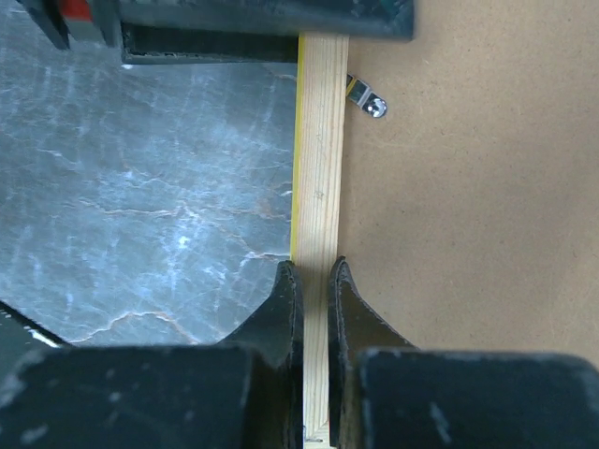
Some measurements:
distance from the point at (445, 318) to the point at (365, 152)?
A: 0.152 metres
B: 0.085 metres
B: 0.085 metres
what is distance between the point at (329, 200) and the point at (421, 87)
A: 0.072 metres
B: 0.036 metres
A: 0.072 metres
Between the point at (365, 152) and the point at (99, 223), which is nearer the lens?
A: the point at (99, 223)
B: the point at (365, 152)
B: the point at (365, 152)
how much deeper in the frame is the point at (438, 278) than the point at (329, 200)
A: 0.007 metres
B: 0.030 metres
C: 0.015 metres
B: 0.030 metres
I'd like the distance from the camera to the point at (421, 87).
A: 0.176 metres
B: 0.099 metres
A: 0.176 metres
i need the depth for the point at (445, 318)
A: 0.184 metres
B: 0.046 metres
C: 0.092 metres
A: 0.184 metres
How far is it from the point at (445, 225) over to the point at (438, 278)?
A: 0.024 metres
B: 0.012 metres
A: 0.024 metres
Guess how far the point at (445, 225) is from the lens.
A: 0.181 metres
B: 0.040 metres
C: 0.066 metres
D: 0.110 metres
A: 0.181 metres
